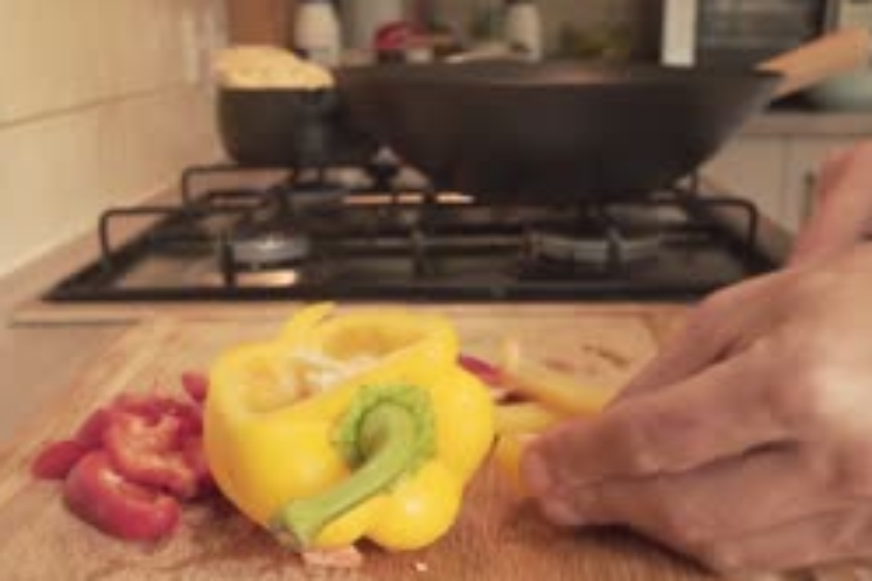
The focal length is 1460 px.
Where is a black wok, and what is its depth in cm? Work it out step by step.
Position in the image: (576, 117)
Endpoints: (358, 124), (870, 54)
Span in the image = sqrt((870 - 358)^2 + (124 - 54)^2) = 517 px
True span ≈ 35.6 cm
Depth = focal length * true span / span in the image = 1460 * 35.6 / 517 = 100.5 cm
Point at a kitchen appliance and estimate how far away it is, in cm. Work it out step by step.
Position in the image: (407, 239)
Endpoints: (99, 239), (772, 260)
Span in the image = sqrt((772 - 99)^2 + (260 - 239)^2) = 673 px
True span ≈ 54.0 cm
Depth = focal length * true span / span in the image = 1460 * 54.0 / 673 = 117.1 cm
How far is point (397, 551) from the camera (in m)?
0.712
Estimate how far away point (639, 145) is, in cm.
101.5
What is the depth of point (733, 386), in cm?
59.4
